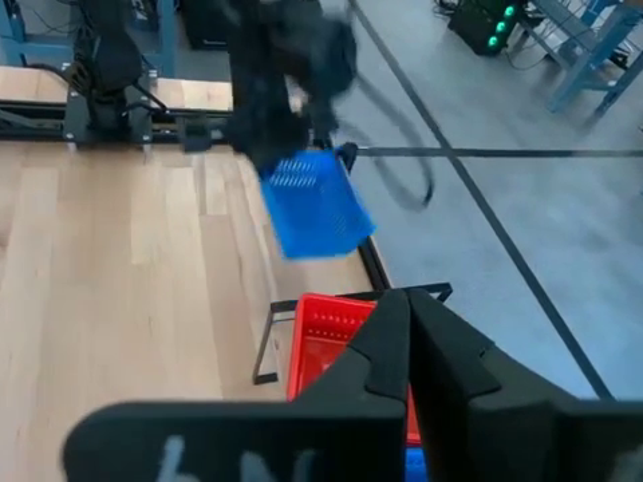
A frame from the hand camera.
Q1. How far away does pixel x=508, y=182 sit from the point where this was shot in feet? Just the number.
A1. 8.0

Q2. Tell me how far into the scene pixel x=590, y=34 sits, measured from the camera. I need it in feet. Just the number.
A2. 10.0

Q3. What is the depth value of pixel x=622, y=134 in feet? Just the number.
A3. 10.6

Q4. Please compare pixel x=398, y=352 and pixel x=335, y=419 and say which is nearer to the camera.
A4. pixel x=335, y=419

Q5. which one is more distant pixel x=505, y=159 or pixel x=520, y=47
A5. pixel x=520, y=47

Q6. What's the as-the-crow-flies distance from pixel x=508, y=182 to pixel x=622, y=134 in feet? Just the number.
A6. 5.2

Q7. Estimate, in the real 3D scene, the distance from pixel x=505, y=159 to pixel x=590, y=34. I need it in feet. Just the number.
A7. 4.7

